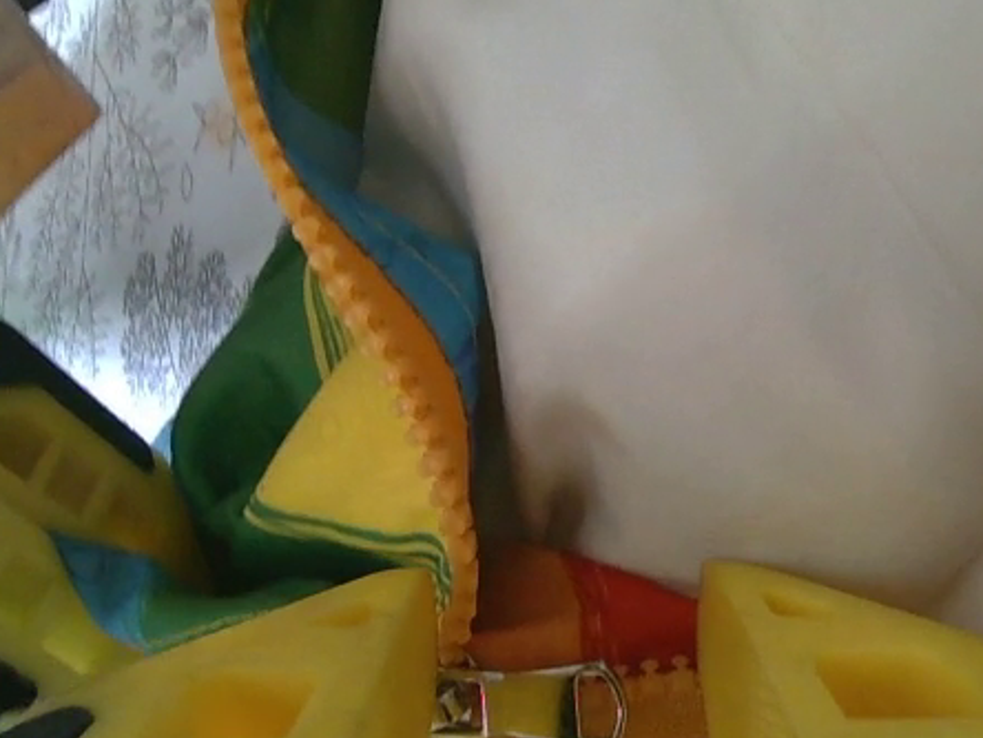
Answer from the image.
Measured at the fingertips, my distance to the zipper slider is 1.1 cm.
